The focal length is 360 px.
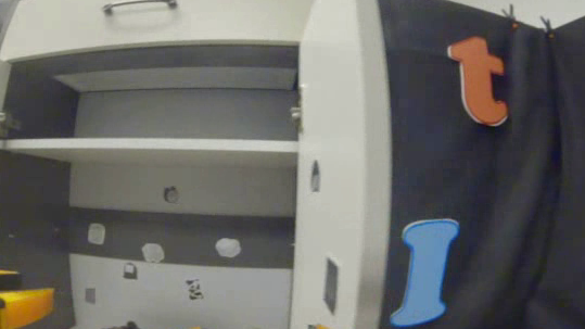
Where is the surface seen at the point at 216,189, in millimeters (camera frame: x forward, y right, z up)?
(677, -150, -56)

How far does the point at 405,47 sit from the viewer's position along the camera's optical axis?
2.550 feet

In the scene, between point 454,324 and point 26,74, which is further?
point 454,324

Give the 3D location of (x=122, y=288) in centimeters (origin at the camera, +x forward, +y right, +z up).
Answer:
(63.1, -35.8, -29.7)

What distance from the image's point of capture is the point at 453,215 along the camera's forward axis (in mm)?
760

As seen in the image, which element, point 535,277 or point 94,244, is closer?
point 94,244

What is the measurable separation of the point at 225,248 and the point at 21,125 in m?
0.473

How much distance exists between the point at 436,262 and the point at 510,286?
0.266 m

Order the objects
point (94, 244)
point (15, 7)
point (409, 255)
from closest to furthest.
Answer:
point (15, 7) < point (94, 244) < point (409, 255)

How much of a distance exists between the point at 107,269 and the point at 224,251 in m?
0.262

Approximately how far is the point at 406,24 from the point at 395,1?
0.273 feet

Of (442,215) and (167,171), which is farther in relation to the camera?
(442,215)

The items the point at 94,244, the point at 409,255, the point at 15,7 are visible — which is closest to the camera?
the point at 15,7

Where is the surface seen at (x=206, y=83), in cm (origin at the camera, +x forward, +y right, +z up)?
(65.9, -16.6, 18.5)

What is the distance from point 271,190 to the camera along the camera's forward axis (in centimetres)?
68.7

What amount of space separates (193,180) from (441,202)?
1.823ft

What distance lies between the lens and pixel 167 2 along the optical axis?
43.2 cm

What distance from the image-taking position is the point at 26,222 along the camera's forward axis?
0.479 m

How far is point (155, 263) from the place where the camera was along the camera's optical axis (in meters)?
0.647

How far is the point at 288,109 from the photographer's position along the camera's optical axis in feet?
2.367

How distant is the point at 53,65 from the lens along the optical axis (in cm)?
45.5

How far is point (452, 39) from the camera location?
0.795 metres

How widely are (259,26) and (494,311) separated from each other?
3.071 ft
